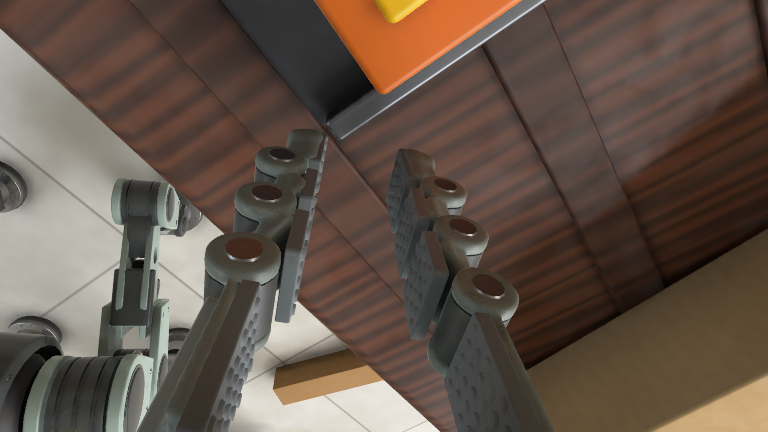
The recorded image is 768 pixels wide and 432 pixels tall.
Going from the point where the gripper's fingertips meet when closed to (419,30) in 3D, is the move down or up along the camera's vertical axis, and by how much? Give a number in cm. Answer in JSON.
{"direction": "up", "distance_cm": 3.5}

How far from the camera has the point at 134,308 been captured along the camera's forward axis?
1.836ft

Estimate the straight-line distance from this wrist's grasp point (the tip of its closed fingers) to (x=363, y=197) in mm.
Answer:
79

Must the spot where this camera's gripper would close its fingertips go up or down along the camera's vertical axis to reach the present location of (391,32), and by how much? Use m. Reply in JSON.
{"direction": "up", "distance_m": 0.034}

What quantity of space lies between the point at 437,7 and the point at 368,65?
0.065 ft

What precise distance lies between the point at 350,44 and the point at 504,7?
36 millimetres

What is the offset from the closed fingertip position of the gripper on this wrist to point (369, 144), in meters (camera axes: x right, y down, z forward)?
(0.002, -0.027, 0.069)

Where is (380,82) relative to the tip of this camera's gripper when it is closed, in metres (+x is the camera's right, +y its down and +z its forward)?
(0.008, -0.024, -0.041)

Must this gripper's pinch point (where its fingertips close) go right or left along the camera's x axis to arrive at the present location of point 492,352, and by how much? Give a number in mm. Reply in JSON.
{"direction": "right", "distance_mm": 29}

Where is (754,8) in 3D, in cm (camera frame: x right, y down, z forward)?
(16.3, -9.1, 19.8)

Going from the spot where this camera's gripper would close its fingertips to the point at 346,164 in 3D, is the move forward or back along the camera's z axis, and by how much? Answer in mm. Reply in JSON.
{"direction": "forward", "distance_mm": 69}

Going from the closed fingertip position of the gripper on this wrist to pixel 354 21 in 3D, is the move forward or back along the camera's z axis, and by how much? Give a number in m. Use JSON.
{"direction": "back", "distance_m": 0.049}

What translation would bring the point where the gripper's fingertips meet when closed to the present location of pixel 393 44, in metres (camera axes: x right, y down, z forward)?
(0.011, -0.032, -0.046)

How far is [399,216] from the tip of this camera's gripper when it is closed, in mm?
16

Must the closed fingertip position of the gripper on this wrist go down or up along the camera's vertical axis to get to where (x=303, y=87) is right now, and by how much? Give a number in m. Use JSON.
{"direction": "up", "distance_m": 0.042}

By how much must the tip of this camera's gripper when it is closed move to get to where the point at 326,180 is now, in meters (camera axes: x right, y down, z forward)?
(-0.020, -0.010, 0.073)

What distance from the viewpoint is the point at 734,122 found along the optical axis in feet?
0.744

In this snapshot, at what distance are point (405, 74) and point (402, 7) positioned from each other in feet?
0.052

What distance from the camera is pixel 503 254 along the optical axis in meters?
0.260

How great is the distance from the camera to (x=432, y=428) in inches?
46.91
